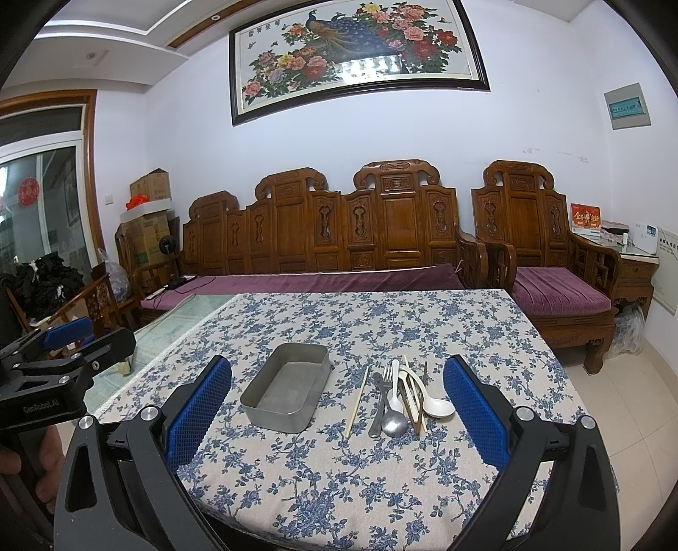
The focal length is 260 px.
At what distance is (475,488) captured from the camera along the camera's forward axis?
0.788ft

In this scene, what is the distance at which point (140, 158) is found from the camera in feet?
6.011

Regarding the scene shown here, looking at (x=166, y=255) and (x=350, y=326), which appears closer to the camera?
(x=350, y=326)

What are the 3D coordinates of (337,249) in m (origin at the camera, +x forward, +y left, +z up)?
(1.607, 0.000, 0.227)

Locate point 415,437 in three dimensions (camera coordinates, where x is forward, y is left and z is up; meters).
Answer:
(0.358, -0.127, -0.245)

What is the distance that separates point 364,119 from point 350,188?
47.6 centimetres

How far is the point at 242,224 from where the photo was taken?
1784 millimetres

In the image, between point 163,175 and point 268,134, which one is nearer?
point 268,134

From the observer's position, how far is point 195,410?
0.080 m

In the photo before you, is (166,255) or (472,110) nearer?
(472,110)

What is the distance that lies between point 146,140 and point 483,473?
3206mm

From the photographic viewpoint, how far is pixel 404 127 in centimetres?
135.2

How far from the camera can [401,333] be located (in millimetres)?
665

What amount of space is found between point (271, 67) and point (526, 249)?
6.975 feet

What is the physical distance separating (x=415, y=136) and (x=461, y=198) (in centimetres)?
47.7

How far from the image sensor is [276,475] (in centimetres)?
31.4

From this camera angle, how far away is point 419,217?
1.451m

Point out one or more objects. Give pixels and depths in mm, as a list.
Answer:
- flowered tablecloth (339, 479): 304 mm
- metal fork (381, 396): 462 mm
- single chopstick (358, 401): 455 mm
- metal spoon (395, 419): 397 mm
- metal tray (288, 389): 506 mm
- white ladle-style spoon (432, 402): 406 mm
